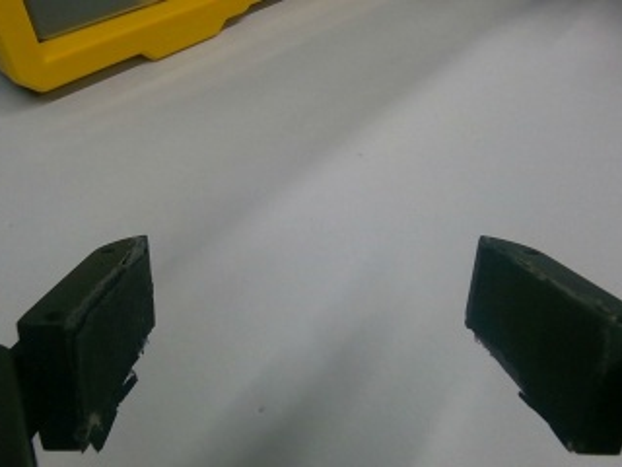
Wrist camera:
What's the depth of the point at (315, 102) in this frame?
a) 25cm b) 11cm c) 54cm

a

Does the point at (222, 341) appear deeper in the image than the point at (135, 423)?
a) Yes b) No

a

What's the depth of the point at (589, 372) in this frame?
a) 7cm b) 5cm

a

Tell me how far into the scene the point at (481, 438) sits, measured from the camera.
a) 24cm b) 15cm

b

How far from the camera would you say the point at (115, 339) is?
a) 10cm b) 5cm c) 7cm

c

Looking at this photo, what's the depth of the point at (121, 236)?
a) 17cm b) 33cm c) 63cm

a

What's the distance between the point at (481, 438) and the point at (135, 423)?
a) 26cm b) 12cm c) 18cm d) 39cm

b

